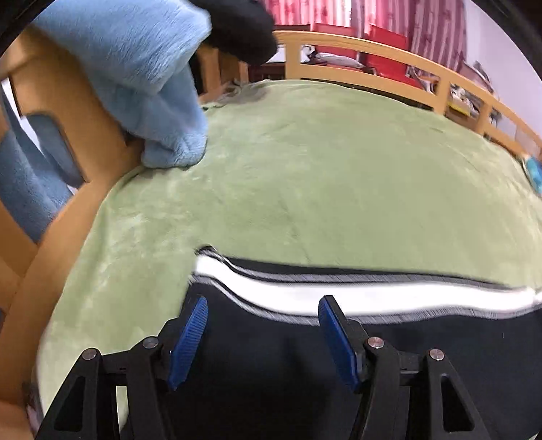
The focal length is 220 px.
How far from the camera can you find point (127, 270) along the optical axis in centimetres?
23.5

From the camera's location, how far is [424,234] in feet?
0.914

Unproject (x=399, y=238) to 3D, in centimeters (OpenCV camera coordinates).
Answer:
(18.0, 2.2, 27.4)

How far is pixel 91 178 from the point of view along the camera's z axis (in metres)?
0.283

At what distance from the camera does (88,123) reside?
247 mm

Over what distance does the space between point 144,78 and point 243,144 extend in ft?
0.829

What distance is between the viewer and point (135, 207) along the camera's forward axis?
1.014 feet

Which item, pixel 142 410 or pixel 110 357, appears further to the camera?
pixel 110 357

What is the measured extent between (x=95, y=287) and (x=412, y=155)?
0.656 m

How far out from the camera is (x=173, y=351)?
6.4 centimetres

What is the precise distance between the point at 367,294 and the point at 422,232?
0.181m

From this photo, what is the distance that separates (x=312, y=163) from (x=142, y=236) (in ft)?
1.008

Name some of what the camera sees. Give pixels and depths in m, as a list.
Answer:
- blue towel (151,74): 0.224 m

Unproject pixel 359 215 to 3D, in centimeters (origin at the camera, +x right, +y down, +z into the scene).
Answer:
(12.8, -0.9, 30.4)

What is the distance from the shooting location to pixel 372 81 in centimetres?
71.9

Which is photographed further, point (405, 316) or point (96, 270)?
point (96, 270)

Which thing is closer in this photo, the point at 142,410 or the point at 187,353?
the point at 142,410

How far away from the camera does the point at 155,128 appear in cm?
33.9
